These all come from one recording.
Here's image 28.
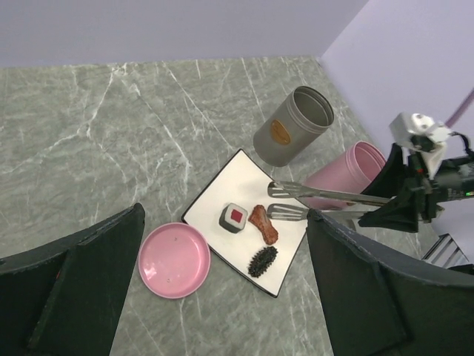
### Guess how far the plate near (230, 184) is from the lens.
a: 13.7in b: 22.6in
b

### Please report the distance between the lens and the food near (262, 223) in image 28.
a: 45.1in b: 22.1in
b

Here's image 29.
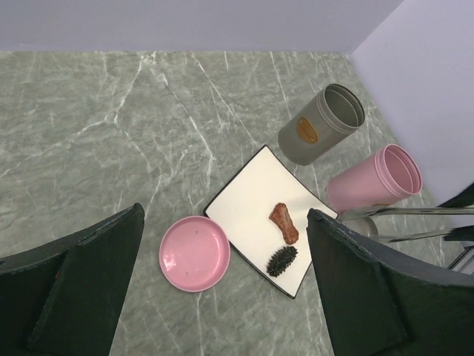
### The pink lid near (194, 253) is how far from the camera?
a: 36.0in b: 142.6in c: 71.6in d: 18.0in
d

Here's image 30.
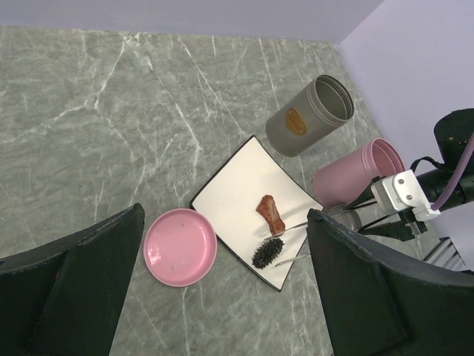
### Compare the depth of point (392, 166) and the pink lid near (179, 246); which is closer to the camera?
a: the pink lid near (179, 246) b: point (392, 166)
a

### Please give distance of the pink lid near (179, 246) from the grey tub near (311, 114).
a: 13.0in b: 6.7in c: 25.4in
a

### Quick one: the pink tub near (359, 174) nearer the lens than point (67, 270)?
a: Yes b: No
b

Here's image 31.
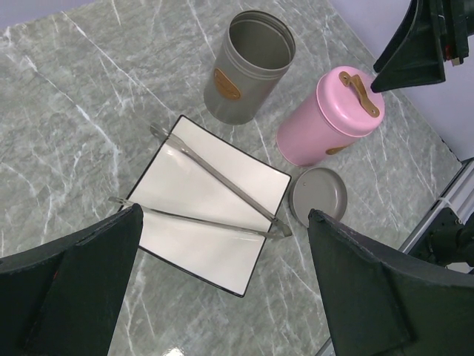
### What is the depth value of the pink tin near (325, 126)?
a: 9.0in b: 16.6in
b

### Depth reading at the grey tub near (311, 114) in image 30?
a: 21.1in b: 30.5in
a

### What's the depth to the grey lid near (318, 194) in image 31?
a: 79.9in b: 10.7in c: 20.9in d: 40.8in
c

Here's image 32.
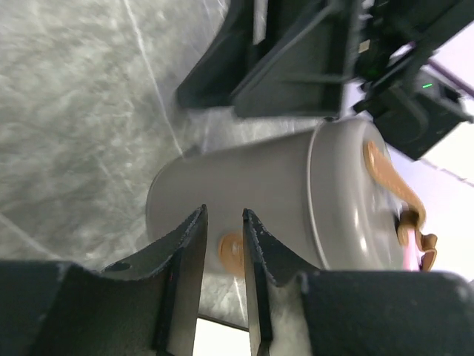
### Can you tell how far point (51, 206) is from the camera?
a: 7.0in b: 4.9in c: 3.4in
a

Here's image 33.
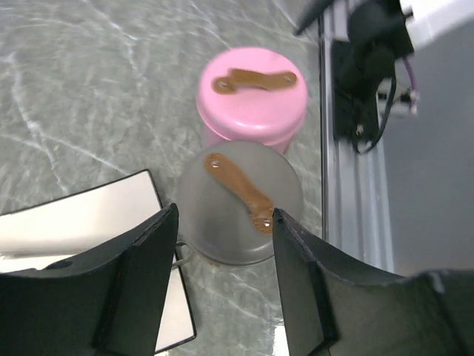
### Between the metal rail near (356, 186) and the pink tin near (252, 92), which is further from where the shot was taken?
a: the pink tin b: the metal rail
b

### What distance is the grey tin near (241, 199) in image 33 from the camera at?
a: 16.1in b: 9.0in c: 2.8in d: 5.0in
b

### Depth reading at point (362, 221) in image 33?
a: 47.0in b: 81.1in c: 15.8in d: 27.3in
c

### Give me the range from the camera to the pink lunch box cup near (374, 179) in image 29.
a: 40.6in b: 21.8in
b

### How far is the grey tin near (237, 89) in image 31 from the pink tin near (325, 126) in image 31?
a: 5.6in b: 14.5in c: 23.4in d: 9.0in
a

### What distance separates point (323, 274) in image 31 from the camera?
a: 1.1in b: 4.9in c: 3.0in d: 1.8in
b

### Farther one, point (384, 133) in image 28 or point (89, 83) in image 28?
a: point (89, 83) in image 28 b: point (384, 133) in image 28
b

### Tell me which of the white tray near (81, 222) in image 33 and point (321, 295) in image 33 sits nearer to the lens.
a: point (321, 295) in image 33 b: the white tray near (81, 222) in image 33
a

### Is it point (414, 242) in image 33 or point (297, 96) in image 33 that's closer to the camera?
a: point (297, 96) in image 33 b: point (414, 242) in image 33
a

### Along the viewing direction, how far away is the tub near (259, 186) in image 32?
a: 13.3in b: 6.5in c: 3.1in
b

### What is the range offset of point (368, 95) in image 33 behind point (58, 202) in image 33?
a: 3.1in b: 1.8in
a

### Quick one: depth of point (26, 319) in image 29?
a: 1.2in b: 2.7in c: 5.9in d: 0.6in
b

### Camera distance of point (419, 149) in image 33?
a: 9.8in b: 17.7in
b

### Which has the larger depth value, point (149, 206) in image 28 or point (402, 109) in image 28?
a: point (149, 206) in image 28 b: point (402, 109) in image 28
b

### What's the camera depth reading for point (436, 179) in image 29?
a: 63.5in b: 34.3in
b

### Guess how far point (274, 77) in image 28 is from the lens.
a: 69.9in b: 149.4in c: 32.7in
c

